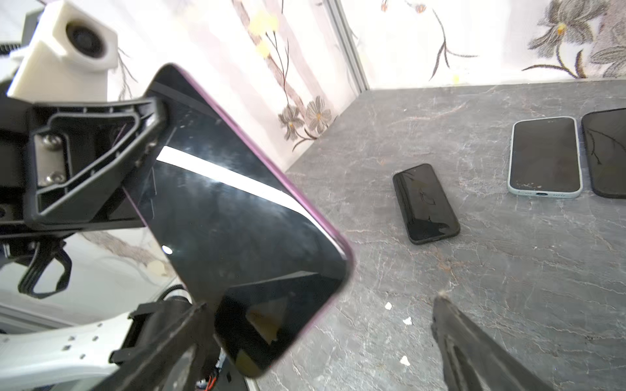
To reach the black-cased phone at pixel [429, 216] starting at the purple phone at pixel [259, 257], which would be the wrong way to move in the image, right or left?
Left
If the true camera distance of the black-cased phone at pixel [429, 216] were mistakenly recorded as the distance of the purple phone at pixel [259, 257], would the recorded value for the purple phone at pixel [259, 257] be too low or too high?
Too high
If the image were spun a whole turn in its own plane, would the purple phone at pixel [259, 257] lie to the right or left of the black-cased phone at pixel [429, 216]?
Left
